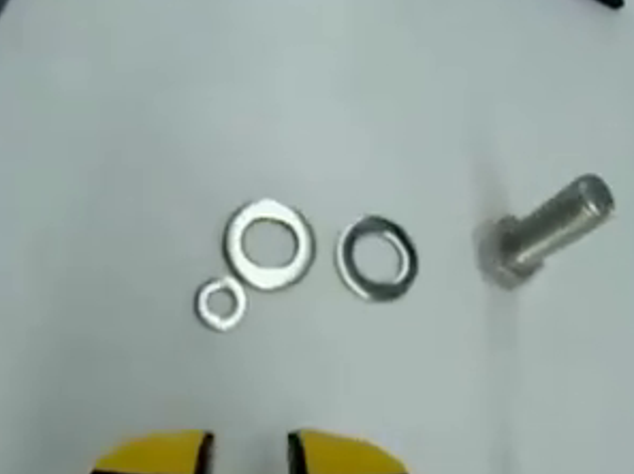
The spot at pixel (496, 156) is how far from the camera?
about 222mm
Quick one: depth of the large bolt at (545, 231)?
about 160mm
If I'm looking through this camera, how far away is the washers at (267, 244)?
about 174mm
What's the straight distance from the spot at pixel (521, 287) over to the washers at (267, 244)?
about 119mm
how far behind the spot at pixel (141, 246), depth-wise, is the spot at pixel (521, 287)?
about 35mm
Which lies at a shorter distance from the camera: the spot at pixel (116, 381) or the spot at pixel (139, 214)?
the spot at pixel (116, 381)
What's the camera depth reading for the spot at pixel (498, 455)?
about 166mm
